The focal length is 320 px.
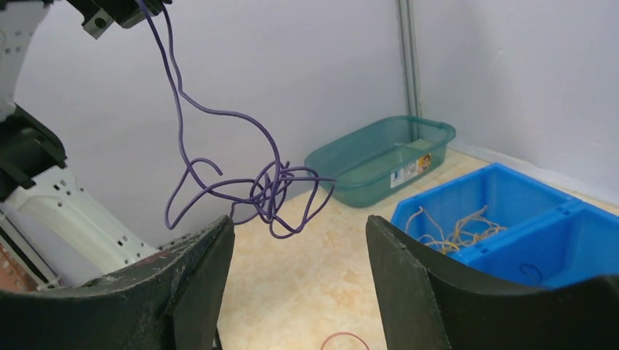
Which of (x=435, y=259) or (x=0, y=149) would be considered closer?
(x=435, y=259)

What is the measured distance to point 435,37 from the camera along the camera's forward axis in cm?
80.3

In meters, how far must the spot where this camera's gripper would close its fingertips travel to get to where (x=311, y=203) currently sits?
0.653

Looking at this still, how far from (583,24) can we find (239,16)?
641 millimetres

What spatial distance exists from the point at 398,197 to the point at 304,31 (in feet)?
1.485

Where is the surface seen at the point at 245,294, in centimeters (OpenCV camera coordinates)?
(-12.0, 22.1, 59.0)

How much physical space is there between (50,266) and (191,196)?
327 millimetres

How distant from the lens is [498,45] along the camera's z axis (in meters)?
0.670

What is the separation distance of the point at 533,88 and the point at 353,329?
1.951 feet

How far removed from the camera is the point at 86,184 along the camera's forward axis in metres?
0.669

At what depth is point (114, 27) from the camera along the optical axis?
1.952ft

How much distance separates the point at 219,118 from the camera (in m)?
0.739

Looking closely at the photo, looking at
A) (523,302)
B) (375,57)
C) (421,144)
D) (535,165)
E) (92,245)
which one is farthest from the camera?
(421,144)

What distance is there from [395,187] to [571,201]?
1.116 feet

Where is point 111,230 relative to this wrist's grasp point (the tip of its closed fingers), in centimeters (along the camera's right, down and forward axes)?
(-26.7, 5.3, 27.8)

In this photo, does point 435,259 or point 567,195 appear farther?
point 567,195

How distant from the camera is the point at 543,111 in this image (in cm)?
64.4

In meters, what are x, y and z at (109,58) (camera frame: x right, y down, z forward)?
(-0.390, -0.231, 0.608)

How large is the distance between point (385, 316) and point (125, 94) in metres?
0.700

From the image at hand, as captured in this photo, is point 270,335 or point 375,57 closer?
point 270,335

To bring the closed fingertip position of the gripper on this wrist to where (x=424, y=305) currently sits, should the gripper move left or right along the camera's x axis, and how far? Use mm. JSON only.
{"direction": "right", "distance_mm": 32}

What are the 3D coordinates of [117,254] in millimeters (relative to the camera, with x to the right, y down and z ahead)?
(-260, 105, 423)

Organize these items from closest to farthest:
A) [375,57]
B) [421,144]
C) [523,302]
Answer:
[523,302] < [375,57] < [421,144]

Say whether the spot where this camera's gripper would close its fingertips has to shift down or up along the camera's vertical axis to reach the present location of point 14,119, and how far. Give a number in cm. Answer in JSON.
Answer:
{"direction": "up", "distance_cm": 9.1}

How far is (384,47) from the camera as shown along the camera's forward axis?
0.860 metres

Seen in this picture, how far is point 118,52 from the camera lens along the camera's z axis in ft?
2.007

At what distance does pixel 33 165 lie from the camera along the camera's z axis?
386mm
